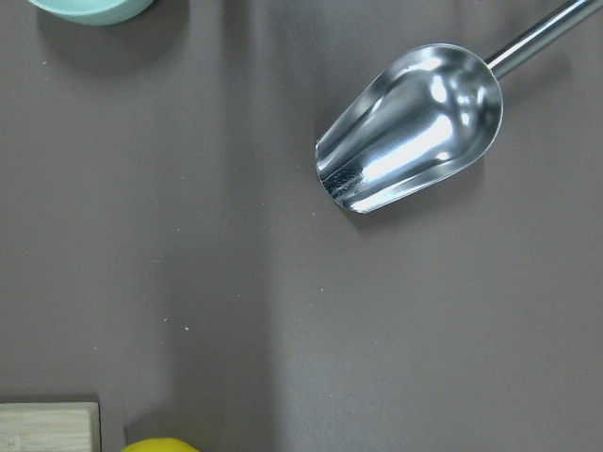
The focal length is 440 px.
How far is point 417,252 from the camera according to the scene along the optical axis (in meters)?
0.360

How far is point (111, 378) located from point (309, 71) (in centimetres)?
30.8

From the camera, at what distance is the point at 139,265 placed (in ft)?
1.207

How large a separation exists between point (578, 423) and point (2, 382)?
1.569 feet

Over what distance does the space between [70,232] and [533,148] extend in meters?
0.395

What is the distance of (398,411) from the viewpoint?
35.5 centimetres

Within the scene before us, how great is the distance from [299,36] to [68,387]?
0.355m

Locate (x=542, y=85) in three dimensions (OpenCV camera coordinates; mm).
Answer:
(199, -116, 361)

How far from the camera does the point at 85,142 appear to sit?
1.226 feet

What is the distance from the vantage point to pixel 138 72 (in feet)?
1.229

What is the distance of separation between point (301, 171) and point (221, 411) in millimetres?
210

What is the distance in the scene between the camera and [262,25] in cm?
37.2

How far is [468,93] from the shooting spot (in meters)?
0.329

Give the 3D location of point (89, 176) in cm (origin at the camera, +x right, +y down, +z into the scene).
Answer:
(-18.2, -4.1, 37.2)

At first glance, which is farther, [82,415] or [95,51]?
[95,51]

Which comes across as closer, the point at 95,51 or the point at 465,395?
the point at 465,395

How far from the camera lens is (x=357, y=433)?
0.356 metres

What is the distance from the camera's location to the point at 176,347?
0.364 metres

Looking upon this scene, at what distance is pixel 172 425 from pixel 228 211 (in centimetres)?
18.4

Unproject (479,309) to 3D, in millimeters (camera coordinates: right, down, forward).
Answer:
(144, 69, 356)
